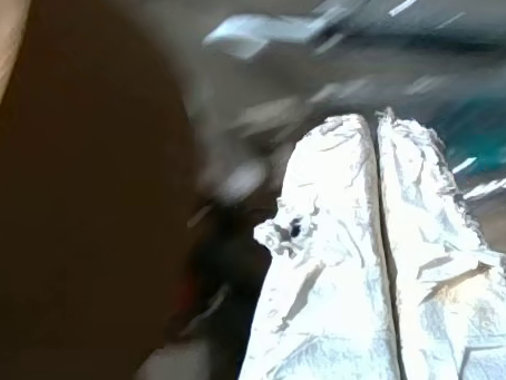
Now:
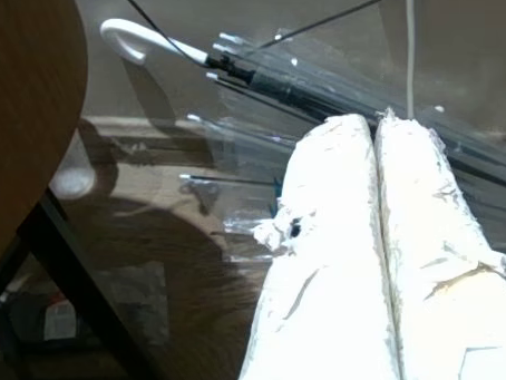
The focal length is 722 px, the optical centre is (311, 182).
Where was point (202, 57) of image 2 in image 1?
[317, 28]
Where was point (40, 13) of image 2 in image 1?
[134, 76]
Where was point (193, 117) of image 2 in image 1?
[328, 88]
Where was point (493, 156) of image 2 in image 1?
out of view
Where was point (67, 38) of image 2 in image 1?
[168, 85]
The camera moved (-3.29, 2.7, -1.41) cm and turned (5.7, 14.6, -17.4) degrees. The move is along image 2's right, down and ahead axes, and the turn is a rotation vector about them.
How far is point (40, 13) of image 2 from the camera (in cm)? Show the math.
Match in image 1: (134, 76)
Lens distortion: small
With the camera's turn undone = (134, 76) rotated by (-5.7, -14.6, 17.4) degrees = (-38, 60)
Parallax in x = -38 − 40 = -78 px
Pixels from centre = -38 − 311 = -349 px
Depth = (focal length × move right − pixels from centre × move ahead) / parallax = (722 × (-3.29) − (-349) × (-1.41)) / (-78) = (-2375.38 − 492.09) / (-78) = -2867.47 / (-78) = 36.8 cm
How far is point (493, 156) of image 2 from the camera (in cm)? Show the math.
Match in image 1: out of view, so can't triangulate
Estimated depth ≈ 81.0 cm
